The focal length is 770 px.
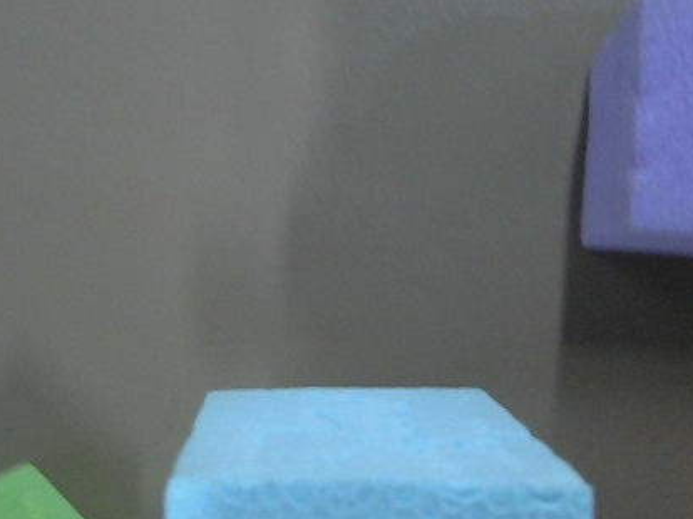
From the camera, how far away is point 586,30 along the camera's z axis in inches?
10.80

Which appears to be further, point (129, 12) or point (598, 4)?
point (129, 12)

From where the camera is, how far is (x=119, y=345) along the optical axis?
0.947 feet

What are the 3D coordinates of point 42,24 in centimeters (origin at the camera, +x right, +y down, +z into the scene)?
(-12.3, -9.5, 30.2)

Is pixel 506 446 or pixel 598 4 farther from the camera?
pixel 598 4

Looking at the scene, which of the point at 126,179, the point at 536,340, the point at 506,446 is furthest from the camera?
the point at 126,179

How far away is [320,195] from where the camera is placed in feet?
0.929

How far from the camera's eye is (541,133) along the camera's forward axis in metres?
0.274

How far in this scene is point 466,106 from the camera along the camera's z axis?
278 millimetres

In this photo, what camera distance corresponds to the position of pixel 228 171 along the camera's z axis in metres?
0.288

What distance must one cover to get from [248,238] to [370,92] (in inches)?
2.76

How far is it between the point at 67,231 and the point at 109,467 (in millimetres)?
92

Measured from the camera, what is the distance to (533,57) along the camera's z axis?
0.276 m

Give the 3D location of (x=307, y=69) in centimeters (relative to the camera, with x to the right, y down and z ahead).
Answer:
(-1.5, -7.1, 28.7)

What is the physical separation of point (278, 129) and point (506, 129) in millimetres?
82

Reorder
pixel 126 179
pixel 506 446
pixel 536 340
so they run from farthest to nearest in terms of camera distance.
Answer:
pixel 126 179 → pixel 536 340 → pixel 506 446

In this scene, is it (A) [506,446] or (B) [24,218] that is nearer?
(A) [506,446]

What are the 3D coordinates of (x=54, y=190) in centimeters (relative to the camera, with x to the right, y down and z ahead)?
(-11.5, -2.7, 29.6)

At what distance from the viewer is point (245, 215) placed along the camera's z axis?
287 millimetres

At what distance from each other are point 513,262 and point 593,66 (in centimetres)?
7.3

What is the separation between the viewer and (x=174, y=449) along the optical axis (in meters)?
0.284

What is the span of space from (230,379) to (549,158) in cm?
13.9
